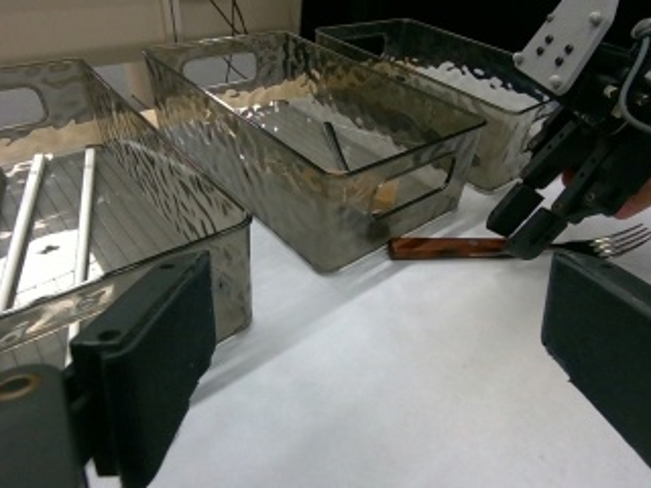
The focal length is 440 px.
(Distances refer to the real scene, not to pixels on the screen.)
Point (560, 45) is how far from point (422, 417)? roughly 0.216 m
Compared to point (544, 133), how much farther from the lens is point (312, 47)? roughly 0.138 m
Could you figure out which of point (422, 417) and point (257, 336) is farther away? point (257, 336)
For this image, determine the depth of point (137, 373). roughly 0.067 m
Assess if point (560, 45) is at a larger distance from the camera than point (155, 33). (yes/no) no
